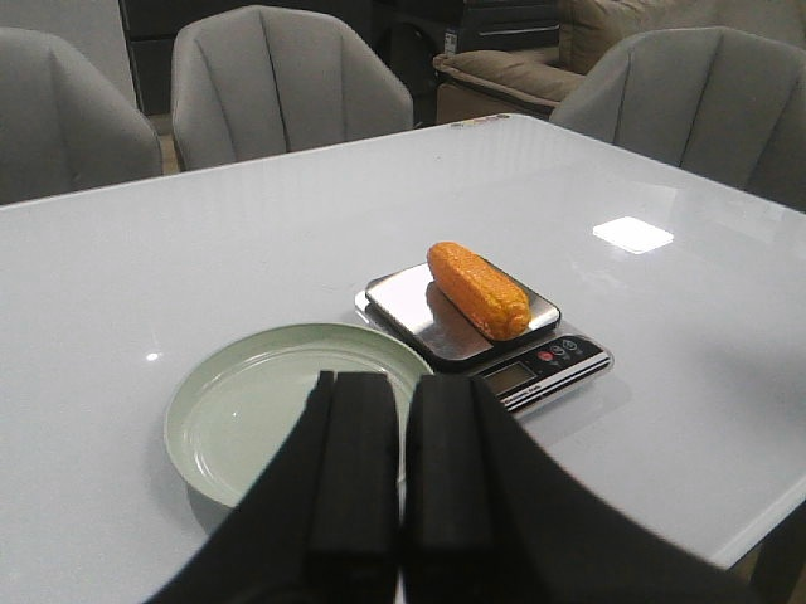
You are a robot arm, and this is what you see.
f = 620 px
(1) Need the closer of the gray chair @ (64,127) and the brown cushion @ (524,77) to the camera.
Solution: The gray chair
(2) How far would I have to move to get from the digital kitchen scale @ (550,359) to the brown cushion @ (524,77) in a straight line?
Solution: About 141.2 cm
